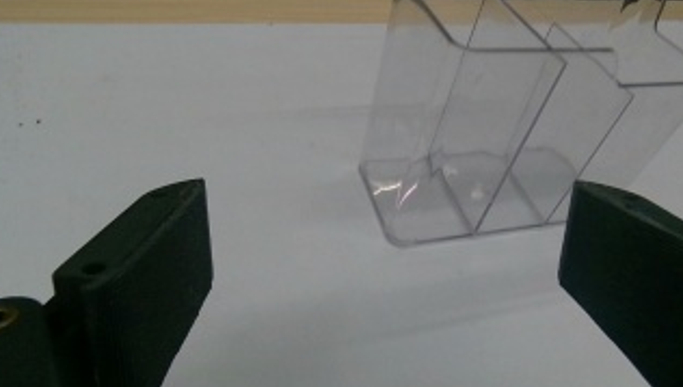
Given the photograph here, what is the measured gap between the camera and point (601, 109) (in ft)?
0.62

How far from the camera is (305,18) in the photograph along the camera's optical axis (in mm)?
403

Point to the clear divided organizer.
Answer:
(519, 107)

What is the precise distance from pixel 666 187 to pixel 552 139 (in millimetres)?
131

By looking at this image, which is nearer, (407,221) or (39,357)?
(39,357)

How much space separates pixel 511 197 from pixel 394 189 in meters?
0.06

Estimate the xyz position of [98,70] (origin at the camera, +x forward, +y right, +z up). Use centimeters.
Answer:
(28.4, -14.4, 7.3)

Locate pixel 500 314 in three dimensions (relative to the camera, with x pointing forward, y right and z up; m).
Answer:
(0.199, 0.069, -0.052)

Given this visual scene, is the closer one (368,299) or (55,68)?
(368,299)

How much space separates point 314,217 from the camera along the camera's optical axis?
225 mm

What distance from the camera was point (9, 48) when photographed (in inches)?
11.31

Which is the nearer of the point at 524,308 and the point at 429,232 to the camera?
the point at 524,308

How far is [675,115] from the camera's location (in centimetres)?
20.2

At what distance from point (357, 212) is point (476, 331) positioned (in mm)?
78

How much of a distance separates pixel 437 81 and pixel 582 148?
0.08 meters

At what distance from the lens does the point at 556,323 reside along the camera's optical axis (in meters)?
0.20

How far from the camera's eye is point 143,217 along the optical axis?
0.08 metres

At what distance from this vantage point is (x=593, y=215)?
9.4cm
